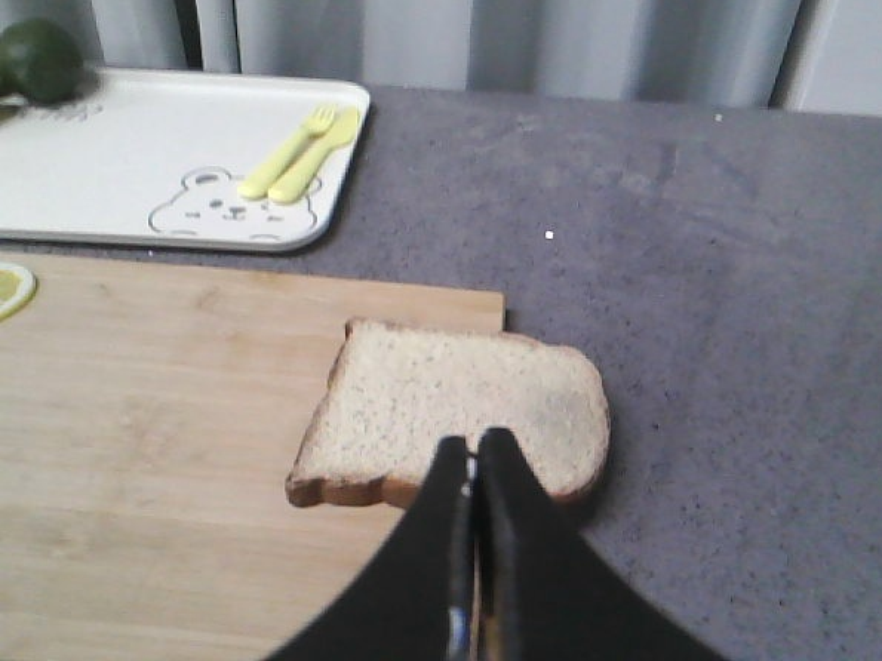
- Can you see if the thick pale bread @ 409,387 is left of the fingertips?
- yes
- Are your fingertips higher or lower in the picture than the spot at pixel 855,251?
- lower
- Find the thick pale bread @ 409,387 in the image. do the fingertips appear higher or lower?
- lower
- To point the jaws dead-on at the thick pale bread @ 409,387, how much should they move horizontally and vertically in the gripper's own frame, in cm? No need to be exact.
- left by 3 cm, then down by 10 cm
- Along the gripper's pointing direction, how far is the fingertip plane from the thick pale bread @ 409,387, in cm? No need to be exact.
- about 22 cm
